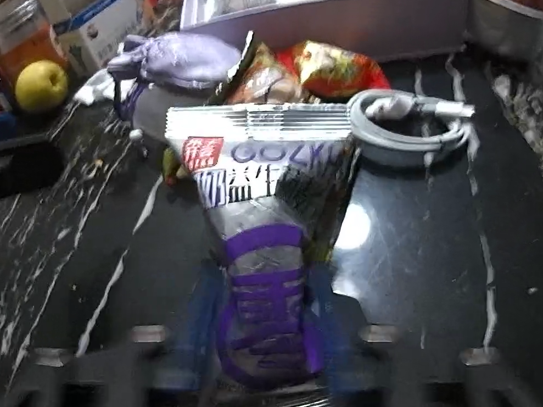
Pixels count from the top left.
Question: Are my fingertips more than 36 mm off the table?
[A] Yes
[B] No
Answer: [B] No

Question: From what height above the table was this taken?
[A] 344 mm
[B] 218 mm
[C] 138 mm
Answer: [C] 138 mm

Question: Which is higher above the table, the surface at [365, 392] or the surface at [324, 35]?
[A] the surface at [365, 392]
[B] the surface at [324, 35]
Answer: [A] the surface at [365, 392]

